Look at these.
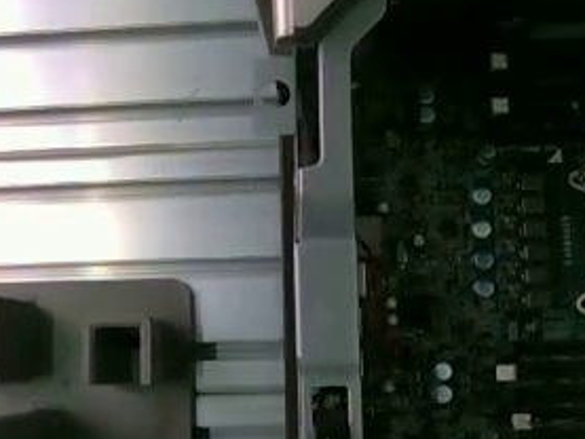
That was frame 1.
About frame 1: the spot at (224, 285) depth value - 390 mm
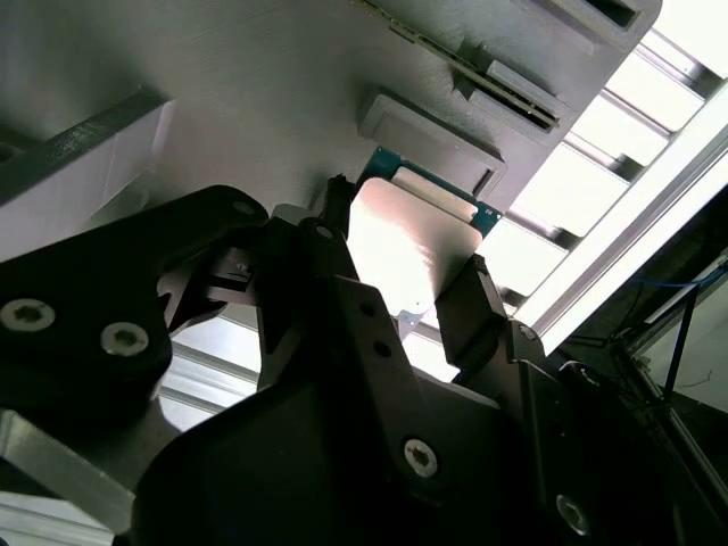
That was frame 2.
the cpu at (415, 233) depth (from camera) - 147 mm
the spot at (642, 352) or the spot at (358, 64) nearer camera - The spot at (358, 64)
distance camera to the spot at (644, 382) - 1082 mm
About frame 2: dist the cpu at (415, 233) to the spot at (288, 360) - 68 mm
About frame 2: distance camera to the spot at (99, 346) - 65 mm
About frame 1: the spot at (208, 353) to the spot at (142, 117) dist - 118 mm
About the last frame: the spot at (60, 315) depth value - 66 mm
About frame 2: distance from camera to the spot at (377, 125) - 167 mm
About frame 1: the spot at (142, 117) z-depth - 405 mm
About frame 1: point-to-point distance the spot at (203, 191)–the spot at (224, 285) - 46 mm
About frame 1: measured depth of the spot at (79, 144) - 407 mm
